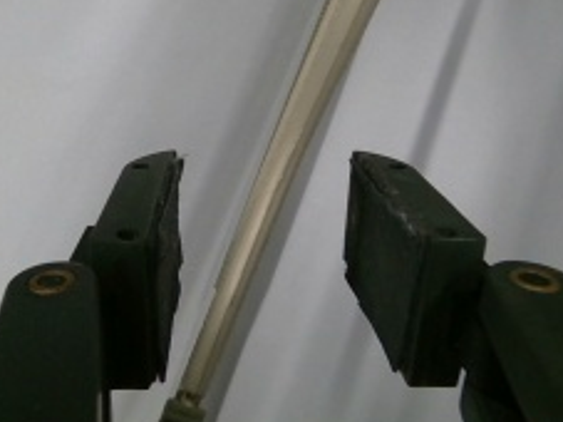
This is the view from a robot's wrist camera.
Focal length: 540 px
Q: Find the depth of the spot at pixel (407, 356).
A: 0.085 m
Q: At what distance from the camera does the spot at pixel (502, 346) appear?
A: 0.070 m
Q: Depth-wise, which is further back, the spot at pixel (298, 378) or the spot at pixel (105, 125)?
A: The spot at pixel (105, 125)
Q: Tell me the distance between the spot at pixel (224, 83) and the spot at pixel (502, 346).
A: 0.147 m
